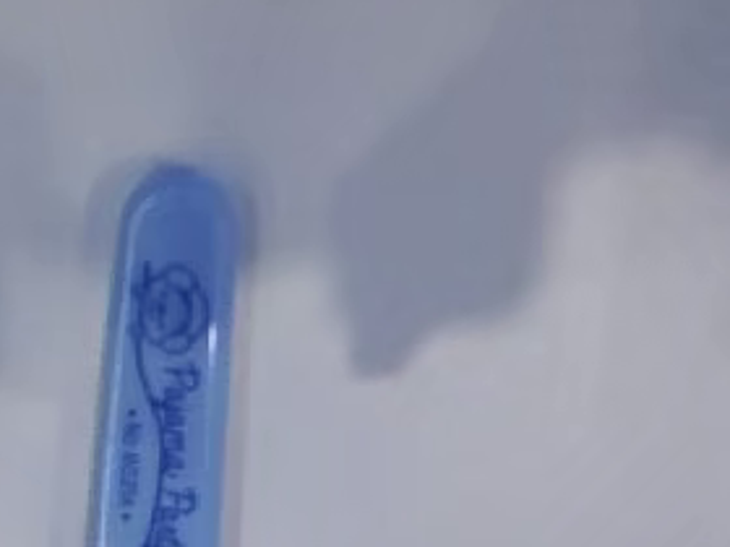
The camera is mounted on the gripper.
sensor-to-pixel [56, 14] distance: 5.8 inches.
straight-line distance pixel [56, 14] to pixel [423, 511]: 3.1 inches.
depth to pixel [285, 175]: 6.0 inches.
camera-to-pixel [71, 139] distance: 5.9 inches.
pixel [74, 50] range from camera: 5.8 inches.
